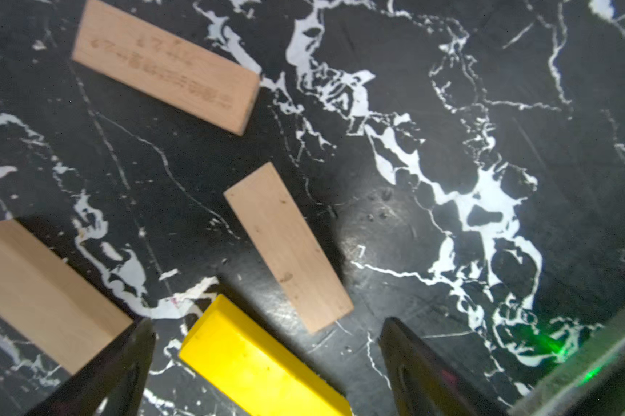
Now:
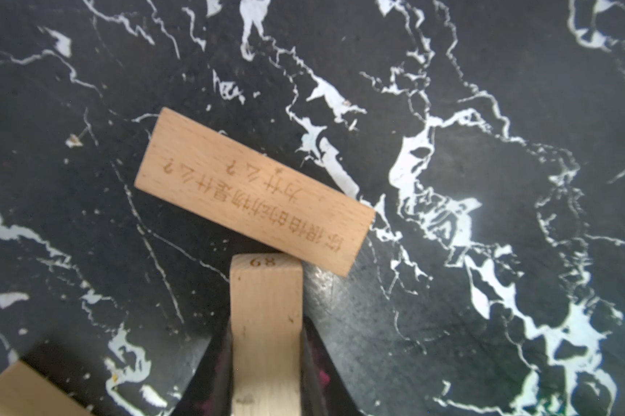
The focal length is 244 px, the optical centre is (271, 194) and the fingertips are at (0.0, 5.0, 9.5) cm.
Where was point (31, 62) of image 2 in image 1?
out of view
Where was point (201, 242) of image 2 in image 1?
[137, 121]
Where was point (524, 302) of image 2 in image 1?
[429, 168]
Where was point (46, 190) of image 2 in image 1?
[23, 85]
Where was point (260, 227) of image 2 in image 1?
[166, 89]
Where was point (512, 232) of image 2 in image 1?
[408, 101]
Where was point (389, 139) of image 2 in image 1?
[283, 23]
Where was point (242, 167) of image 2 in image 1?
[149, 40]
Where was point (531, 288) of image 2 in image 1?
[435, 154]
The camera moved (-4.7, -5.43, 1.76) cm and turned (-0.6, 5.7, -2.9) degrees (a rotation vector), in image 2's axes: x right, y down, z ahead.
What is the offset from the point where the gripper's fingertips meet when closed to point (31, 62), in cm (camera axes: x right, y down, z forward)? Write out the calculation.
Same point in image 1: out of view, so can't triangulate
Depth by eye ≈ 7.8 cm
Right of the camera ≈ -7.7 cm
Down from the camera ≈ -4.0 cm
Offset = (right, down, depth) - fingertips = (-7.7, -4.0, 7.8) - (0.0, 5.0, 9.5) = (-7.7, -9.0, -1.7) cm
Between the fingers? no
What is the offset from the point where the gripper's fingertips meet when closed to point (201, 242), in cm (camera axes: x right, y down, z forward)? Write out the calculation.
Same point in image 1: (137, 121)
Lens distortion: small
Without the rotation = (137, 121) rotated by (0.6, -5.7, 2.9) degrees = (107, 106)
Shift in y = 106 - 242 = -136 px
Pixels from centre = 106 - 194 = -88 px
Depth = (focal length · move down - pixels from centre · move ahead) / shift = (244 · (-5.43) - (-88) · 1.76) / (-136) = (-1324.92 - (-154.88)) / (-136) = -1170.04 / (-136) = 8.6 cm
Right of the camera = (x - centre x) · depth / focal length = (201 - 271) · 8.6 / 244 = -2.5 cm
Down from the camera = (y - centre y) · depth / focal length = (242 - 194) · 8.6 / 244 = 1.7 cm
Offset = (right, down, depth) - fingertips = (-2.5, 1.7, 8.6) - (0.0, 5.0, 9.5) = (-2.5, -3.3, -0.9) cm
Between the fingers? no
